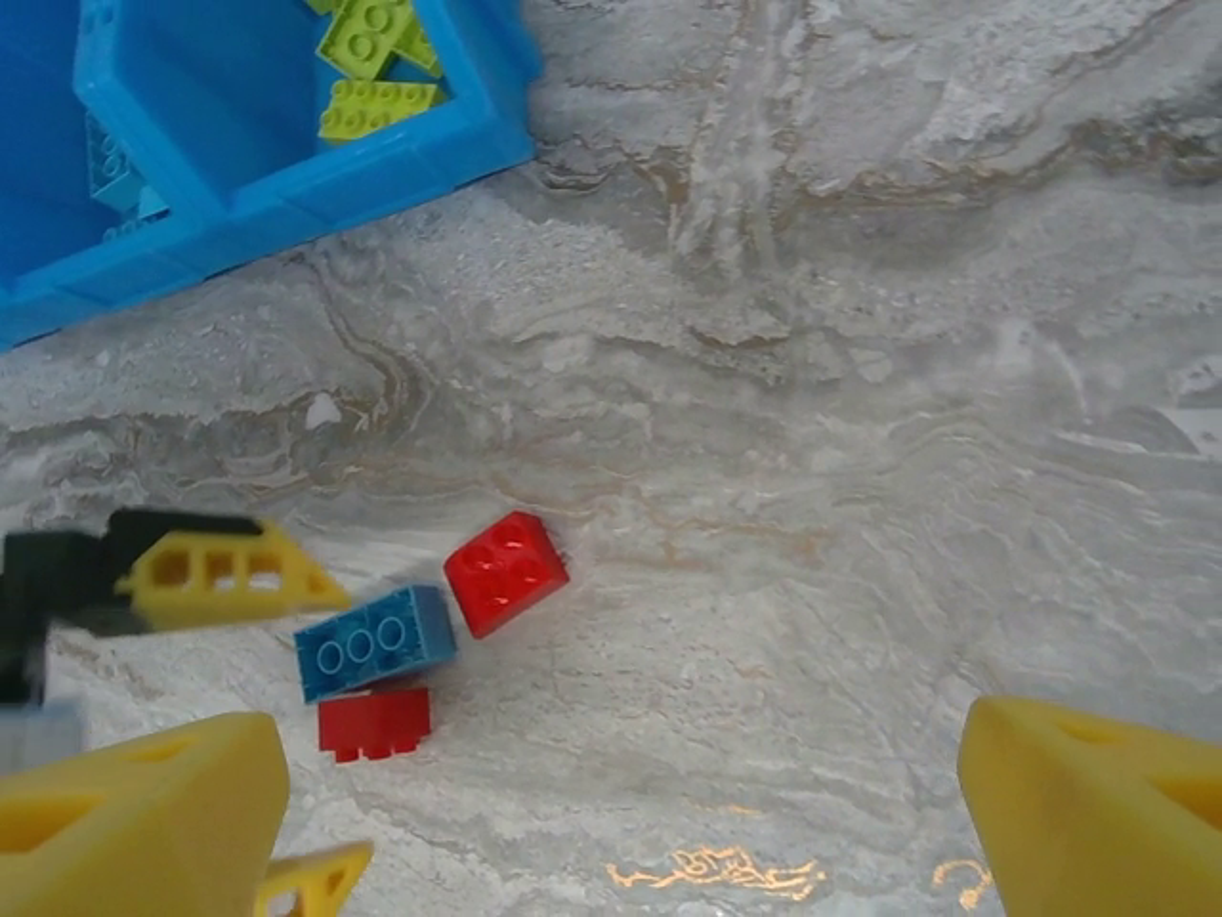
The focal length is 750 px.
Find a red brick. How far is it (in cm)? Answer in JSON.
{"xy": [506, 570], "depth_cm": 29.1}
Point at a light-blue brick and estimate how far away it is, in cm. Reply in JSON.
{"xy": [375, 642], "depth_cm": 30.3}
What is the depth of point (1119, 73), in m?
0.26
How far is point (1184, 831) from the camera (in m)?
0.06
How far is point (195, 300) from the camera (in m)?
0.42
